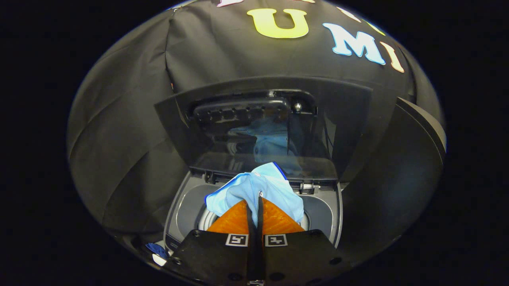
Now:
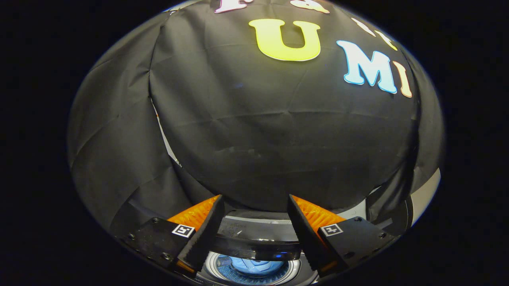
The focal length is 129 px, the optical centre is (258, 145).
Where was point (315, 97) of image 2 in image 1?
[308, 64]
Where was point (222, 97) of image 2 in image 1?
[228, 67]
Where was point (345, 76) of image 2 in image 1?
[333, 49]
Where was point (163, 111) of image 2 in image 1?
[177, 80]
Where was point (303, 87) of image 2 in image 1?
[296, 56]
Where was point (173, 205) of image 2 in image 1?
[181, 169]
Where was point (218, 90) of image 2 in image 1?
[226, 61]
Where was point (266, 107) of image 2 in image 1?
[266, 73]
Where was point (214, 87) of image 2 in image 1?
[222, 60]
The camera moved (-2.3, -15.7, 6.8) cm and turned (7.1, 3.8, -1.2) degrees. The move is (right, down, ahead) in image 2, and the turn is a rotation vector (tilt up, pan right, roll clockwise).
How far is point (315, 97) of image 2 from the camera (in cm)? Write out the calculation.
In image 1: (308, 64)
Lens distortion: too large to triangulate
Depth by eye ~ 48.8 cm
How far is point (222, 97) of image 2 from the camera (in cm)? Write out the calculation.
In image 1: (228, 67)
Lens distortion: too large to triangulate
Depth by eye ~ 47.5 cm
